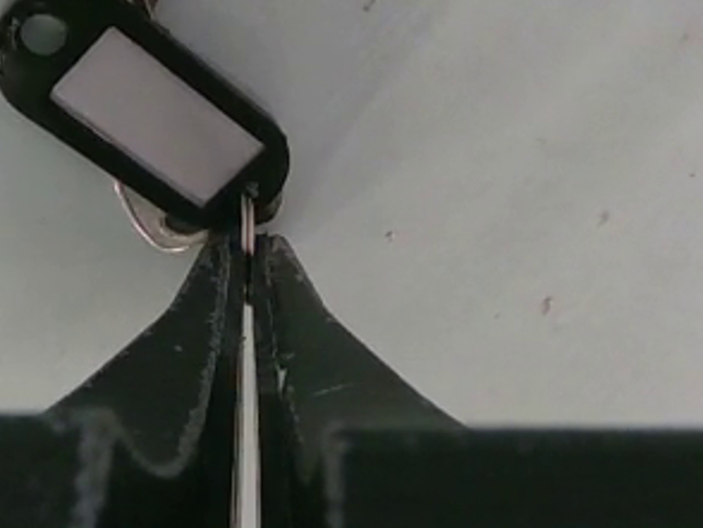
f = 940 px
[request] How far back from the surface at (72, 326) is the surface at (689, 259) along the optical axis, in millimeters? A rough figure will do.
[reply] Along the depth axis, the surface at (689, 259) lies beyond the surface at (72, 326) by 40 millimeters.
[request] For this image, determine the depth of the surface at (161, 242). Use millimeters. A rough figure will do.
[reply] The surface at (161, 242) lies at roughly 150 millimeters from the camera.
[request] Is the surface at (209, 443) or the surface at (80, 302) the nearer one?
[reply] Weighing the surface at (209, 443) against the surface at (80, 302) for camera distance, the nearer is the surface at (209, 443).
